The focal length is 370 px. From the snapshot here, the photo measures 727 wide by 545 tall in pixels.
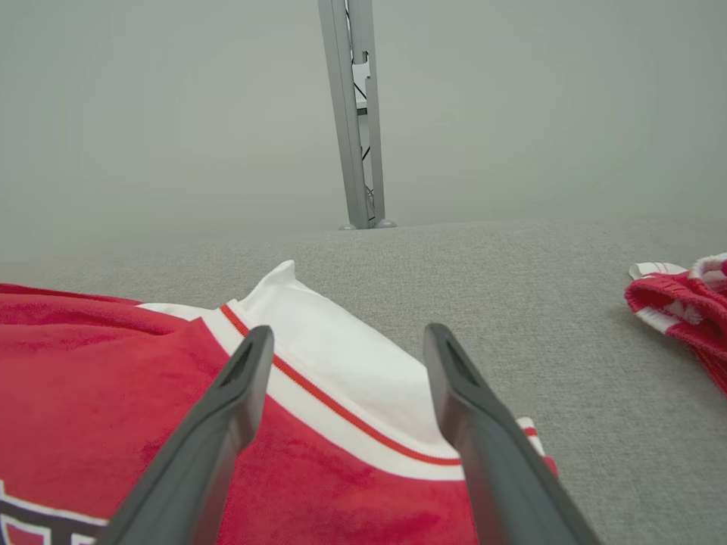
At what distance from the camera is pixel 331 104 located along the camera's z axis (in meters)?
0.59

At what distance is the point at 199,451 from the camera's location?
0.06 meters

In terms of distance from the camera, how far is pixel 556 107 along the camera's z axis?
22.65 inches

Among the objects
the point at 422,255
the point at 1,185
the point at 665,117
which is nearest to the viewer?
the point at 422,255

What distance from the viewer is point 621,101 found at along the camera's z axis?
0.56 m

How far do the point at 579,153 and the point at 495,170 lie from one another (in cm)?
12.5

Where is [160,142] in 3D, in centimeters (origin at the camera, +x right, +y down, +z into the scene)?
(-34.6, -22.1, 63.3)

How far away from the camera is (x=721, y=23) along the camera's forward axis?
503mm

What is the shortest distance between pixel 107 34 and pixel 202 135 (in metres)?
0.19

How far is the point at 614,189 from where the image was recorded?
0.63m

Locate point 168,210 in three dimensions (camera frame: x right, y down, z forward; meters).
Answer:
(-0.370, -0.117, 0.699)

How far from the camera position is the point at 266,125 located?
0.61 metres

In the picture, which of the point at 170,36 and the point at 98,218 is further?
the point at 98,218

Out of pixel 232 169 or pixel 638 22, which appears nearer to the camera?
pixel 638 22

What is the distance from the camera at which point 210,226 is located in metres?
0.71

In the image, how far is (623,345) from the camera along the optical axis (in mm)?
214

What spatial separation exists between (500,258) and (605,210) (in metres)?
0.46

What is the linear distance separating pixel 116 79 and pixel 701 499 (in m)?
0.79

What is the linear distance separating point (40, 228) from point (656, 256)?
1002 millimetres

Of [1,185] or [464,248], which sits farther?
[1,185]

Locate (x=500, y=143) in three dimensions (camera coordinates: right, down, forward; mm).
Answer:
(211, -200, 608)

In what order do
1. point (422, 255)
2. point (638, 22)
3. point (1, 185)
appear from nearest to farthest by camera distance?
point (422, 255)
point (638, 22)
point (1, 185)

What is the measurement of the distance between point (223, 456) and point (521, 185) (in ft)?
2.18
